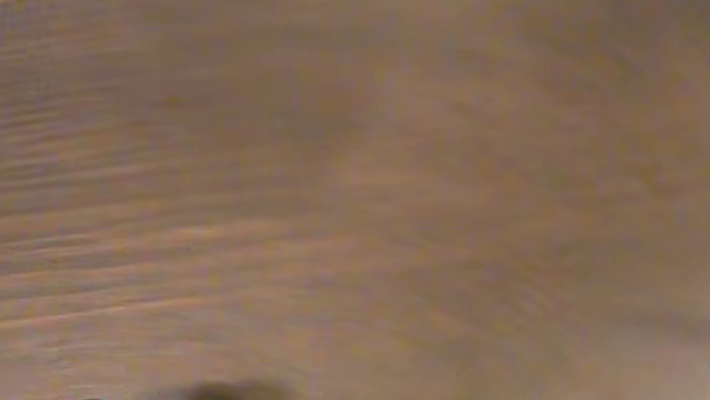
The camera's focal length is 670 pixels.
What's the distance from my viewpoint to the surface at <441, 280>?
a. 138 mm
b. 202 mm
b

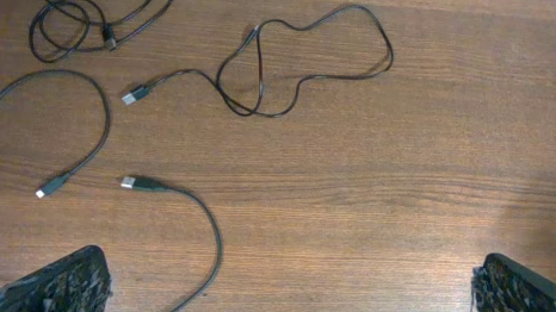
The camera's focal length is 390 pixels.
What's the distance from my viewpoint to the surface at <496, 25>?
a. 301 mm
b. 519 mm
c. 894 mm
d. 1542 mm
b

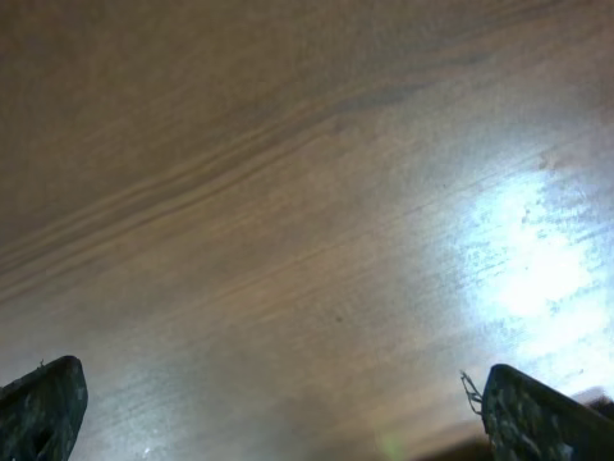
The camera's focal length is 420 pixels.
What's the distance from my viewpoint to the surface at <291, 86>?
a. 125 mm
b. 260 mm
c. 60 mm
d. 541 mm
b

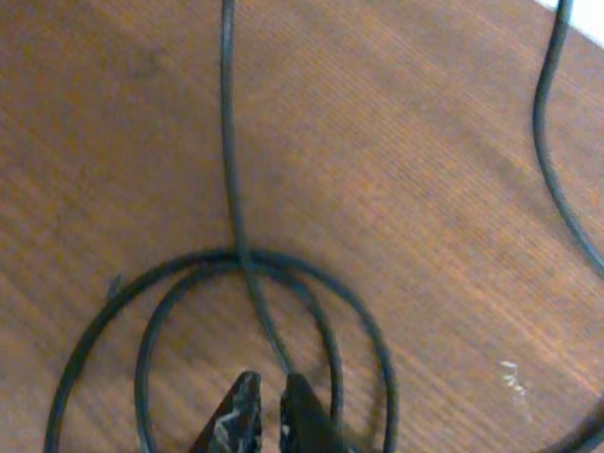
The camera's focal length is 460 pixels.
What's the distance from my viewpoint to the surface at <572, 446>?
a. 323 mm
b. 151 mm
b

